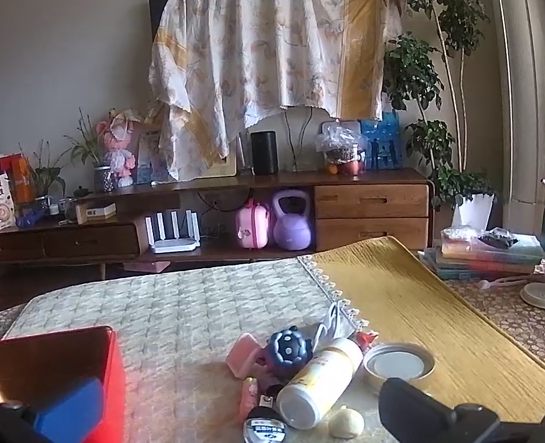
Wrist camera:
- Please verify whether the lens is less than 1 m from the surface at <23, 74>.
= No
- Quick one: depth of the surface at <309, 32> (metres)? Digits only.
= 1.83
- Checking: how far is the surface at <165, 387> from the surface at <294, 151> (metres)? Digits only.
= 1.80
- The surface at <152, 142> from the surface at <9, 293>, distance (metres)? Digits only.
= 1.15
- So which is further, the surface at <476, 311> or the surface at <9, 293>?
= surface at <9, 293>
- Which sits in front relative to the camera, the surface at <152, 142> or the surface at <165, 387>?
= surface at <165, 387>
- Quick one: depth of the surface at <294, 151> (metres)? Digits only.
= 2.13
